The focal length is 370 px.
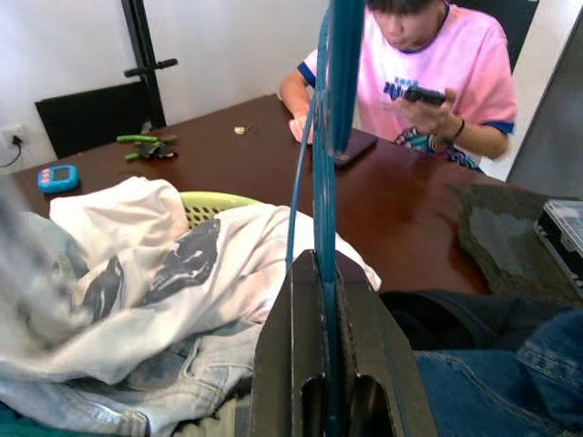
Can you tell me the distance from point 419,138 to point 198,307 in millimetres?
732

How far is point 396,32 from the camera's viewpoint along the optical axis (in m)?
0.788

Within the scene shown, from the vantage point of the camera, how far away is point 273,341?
0.072 meters

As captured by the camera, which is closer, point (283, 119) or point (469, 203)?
point (469, 203)

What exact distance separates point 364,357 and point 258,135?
78.1 cm

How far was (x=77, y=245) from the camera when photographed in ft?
1.193

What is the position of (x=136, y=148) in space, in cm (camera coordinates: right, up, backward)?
(-30.5, 12.1, -73.8)

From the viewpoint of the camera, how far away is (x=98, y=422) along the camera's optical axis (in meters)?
0.229

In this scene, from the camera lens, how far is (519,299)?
38.7 cm

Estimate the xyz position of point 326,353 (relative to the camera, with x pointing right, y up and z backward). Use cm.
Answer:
(0.7, -2.7, -6.9)

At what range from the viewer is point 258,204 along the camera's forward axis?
1.468 feet

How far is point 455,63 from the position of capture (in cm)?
80.3

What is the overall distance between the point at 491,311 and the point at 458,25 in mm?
674

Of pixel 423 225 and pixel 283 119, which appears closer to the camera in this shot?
pixel 423 225

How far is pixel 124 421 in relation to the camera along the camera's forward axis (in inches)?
9.09

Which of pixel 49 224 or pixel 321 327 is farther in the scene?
pixel 49 224

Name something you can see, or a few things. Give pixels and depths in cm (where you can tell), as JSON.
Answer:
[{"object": "blue wire hanger", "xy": [330, 91]}, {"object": "yellow-green basket", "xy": [213, 201], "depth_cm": 46.5}]
